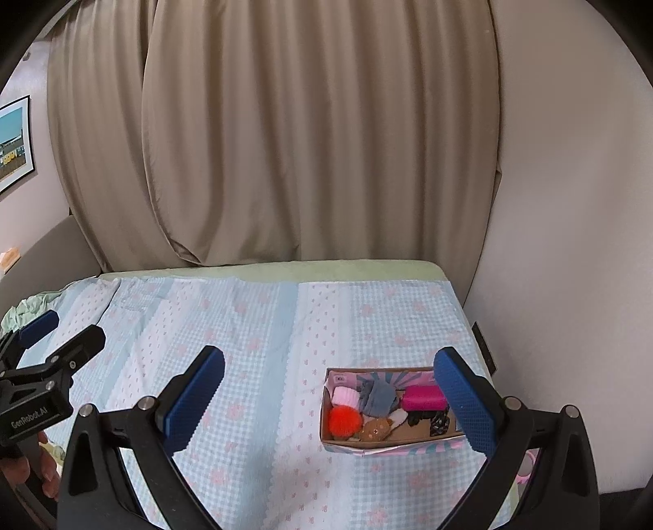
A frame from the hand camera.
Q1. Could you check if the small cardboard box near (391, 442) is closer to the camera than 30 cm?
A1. no

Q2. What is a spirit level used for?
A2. A spirit level is used to check whether a surface is perfectly horizontal or vertical.

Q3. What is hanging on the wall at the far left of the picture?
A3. A framed picture

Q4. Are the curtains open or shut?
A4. Shut

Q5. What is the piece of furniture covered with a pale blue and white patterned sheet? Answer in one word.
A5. Bed

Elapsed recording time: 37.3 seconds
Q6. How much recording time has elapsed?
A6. The elapsed recording time is 37.3 seconds.

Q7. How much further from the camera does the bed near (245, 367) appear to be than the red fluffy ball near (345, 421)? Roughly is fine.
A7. 19 cm

